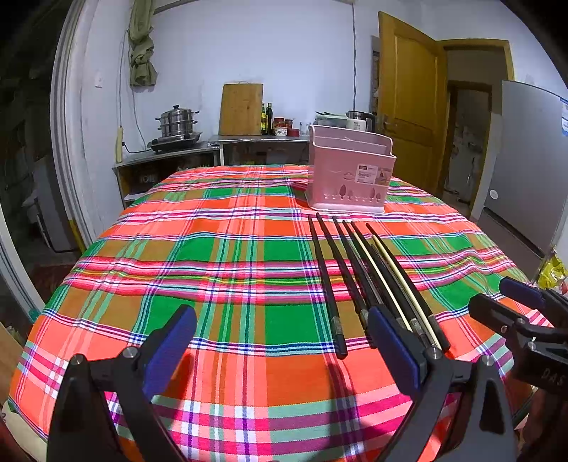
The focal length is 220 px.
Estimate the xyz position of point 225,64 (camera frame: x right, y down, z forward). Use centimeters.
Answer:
(-42.6, -139.6, 123.4)

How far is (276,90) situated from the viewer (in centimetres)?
142.1

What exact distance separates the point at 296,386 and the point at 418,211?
41.6 centimetres

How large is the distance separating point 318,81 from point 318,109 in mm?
260

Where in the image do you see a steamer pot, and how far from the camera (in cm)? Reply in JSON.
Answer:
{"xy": [178, 123], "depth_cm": 116.1}

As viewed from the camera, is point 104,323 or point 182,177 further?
point 182,177

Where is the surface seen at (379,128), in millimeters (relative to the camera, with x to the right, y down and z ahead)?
(756, -889, 1380)

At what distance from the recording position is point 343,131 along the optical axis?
1.231ft

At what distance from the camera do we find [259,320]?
175mm

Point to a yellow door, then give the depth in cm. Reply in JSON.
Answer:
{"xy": [412, 107], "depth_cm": 128.9}

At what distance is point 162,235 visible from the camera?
10.99 inches

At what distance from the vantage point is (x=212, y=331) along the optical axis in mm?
161

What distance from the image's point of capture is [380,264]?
9.35 inches

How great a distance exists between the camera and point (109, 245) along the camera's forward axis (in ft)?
0.826

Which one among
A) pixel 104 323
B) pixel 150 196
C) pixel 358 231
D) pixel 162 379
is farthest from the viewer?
pixel 150 196

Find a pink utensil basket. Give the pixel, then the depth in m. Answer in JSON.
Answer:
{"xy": [350, 174], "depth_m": 0.336}

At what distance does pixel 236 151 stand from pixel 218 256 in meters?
1.482

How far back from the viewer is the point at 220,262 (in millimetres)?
240

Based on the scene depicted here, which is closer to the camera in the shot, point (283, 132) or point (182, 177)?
point (182, 177)

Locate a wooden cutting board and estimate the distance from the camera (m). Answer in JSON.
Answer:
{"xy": [241, 108], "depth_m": 1.424}
